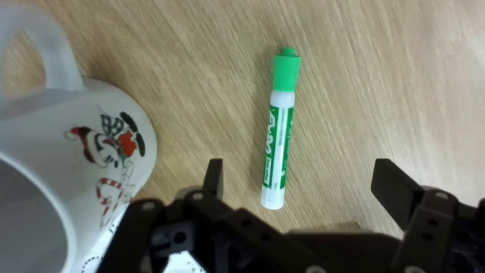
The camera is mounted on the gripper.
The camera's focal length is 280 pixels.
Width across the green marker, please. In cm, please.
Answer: About 1.6 cm, judging by the image.
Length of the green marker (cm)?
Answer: Around 11.4 cm, longest side.
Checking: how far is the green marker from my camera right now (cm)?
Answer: That's 18.4 cm.
